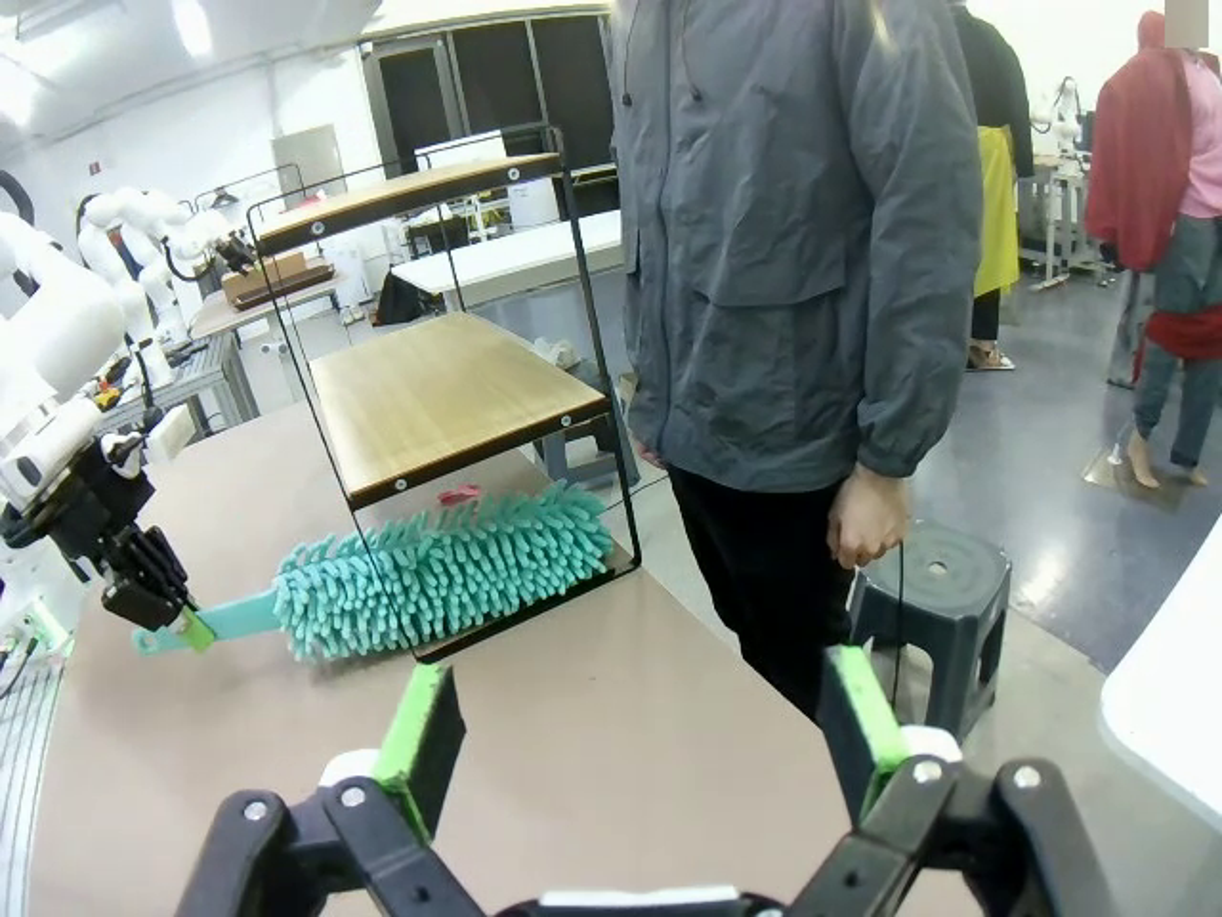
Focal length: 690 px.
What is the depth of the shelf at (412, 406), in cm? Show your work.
True size ≈ 20.3 cm
Endpoints: (327, 438), (543, 357)
Size in the image = sqrt((543 - 327)^2 + (438 - 357)^2) = 231 px
Depth = focal length * true size / size in the image = 690 * 20.3 / 231 = 60.6 cm
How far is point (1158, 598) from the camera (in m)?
1.321
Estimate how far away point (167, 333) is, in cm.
227.6
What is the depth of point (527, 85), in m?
6.514
